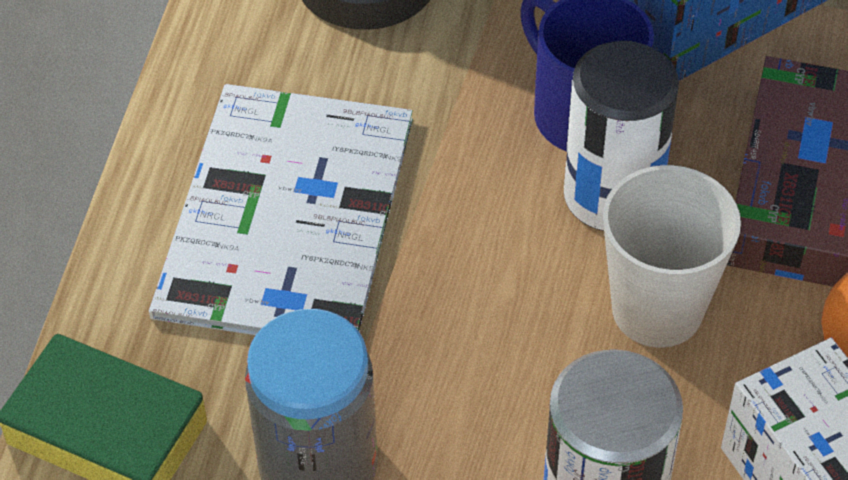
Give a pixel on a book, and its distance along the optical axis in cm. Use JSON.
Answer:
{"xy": [283, 211], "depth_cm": 128.0}

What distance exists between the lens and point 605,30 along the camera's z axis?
4.335 ft

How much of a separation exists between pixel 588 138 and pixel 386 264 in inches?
6.33

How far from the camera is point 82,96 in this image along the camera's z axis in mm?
1754

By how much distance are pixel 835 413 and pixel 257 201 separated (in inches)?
16.20

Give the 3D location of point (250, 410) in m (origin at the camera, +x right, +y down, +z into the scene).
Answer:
(-0.099, 0.097, 1.097)

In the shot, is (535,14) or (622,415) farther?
(535,14)

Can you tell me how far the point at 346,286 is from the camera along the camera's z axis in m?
1.24

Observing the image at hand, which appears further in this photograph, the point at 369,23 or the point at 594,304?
the point at 369,23

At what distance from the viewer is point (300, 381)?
1.07 meters

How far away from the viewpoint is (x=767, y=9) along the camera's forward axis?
1.36 meters

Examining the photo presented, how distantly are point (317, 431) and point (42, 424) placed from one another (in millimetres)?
190

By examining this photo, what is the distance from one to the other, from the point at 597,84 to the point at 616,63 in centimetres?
2.2

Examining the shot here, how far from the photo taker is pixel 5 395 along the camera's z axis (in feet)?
5.48

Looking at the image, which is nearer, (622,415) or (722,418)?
(622,415)

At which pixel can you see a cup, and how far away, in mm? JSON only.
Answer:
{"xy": [670, 238], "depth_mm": 1228}

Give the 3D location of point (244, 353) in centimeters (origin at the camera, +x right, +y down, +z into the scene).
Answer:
(-11.4, 7.2, 122.4)

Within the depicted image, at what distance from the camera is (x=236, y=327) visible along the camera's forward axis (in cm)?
123.3

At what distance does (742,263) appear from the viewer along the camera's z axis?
1.25 meters
